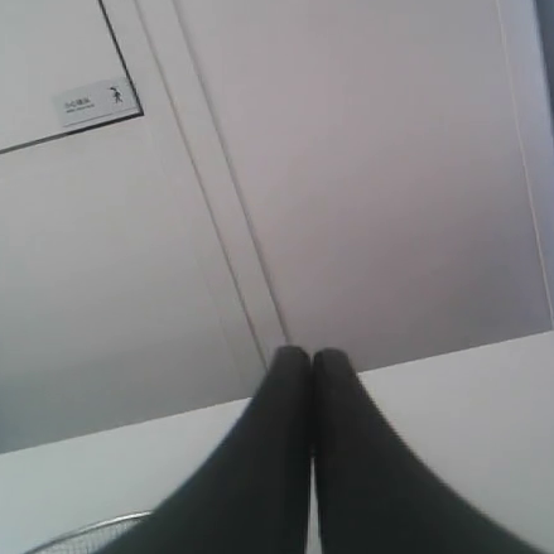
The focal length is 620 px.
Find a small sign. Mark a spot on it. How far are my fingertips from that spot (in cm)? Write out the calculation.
Where the fingertips would meet: pixel (315, 404), depth ≈ 12.0 cm
Small sign: pixel (97, 101), depth ≈ 119.7 cm
Ahead = object depth − fingertip depth = 119.7 − 12.0 = 107.7 cm
Right of the fingertips ≈ -40.2 cm
Down from the fingertips ≈ -27.9 cm
Total distance = √(ahead² + right² + down²) = √(107.7² + (-40.2)² + (-27.9)²) = 118.3 cm
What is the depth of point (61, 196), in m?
1.25
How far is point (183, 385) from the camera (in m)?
1.39
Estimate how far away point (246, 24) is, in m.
1.12
